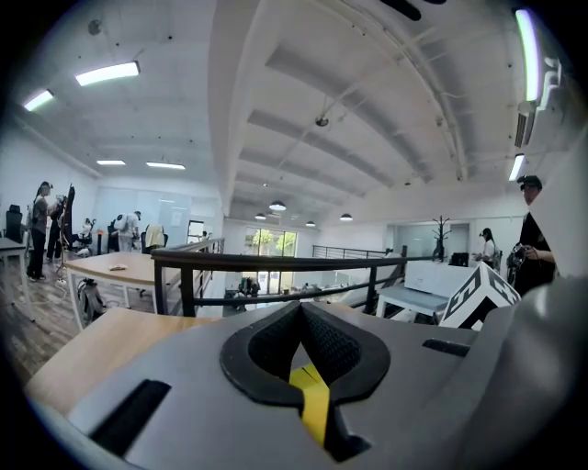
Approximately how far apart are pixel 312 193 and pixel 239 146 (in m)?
3.769

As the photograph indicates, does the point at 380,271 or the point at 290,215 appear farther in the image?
the point at 290,215

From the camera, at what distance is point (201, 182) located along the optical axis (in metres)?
4.278

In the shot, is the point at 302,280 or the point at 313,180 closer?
the point at 313,180

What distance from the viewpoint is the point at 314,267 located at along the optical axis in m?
0.818

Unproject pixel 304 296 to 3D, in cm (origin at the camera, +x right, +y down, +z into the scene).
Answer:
(4.8, 39.9, 82.6)

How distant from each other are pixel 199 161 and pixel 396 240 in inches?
350.12

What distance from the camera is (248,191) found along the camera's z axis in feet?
19.660

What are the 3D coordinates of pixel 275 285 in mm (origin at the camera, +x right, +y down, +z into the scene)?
(-1112, 2641, 6819)

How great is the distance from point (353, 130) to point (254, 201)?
5.094 m

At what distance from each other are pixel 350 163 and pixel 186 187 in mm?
5629

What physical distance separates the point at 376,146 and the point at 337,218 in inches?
160.54

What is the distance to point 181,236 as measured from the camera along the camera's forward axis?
4143 millimetres

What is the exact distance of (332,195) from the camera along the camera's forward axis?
647.6 cm

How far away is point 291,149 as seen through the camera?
355.2cm

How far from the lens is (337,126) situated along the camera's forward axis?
2629 millimetres

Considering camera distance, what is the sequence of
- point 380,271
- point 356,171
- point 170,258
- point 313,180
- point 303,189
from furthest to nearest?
1. point 303,189
2. point 313,180
3. point 356,171
4. point 380,271
5. point 170,258

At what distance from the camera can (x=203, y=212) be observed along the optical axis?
4.802 metres

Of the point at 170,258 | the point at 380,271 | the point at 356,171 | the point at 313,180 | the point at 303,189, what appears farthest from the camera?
the point at 303,189

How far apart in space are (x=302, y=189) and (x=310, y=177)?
1214 millimetres

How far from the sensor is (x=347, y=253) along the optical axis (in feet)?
20.636

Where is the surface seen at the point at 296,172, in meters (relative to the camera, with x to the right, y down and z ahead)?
(-0.022, -2.138, 4.588)
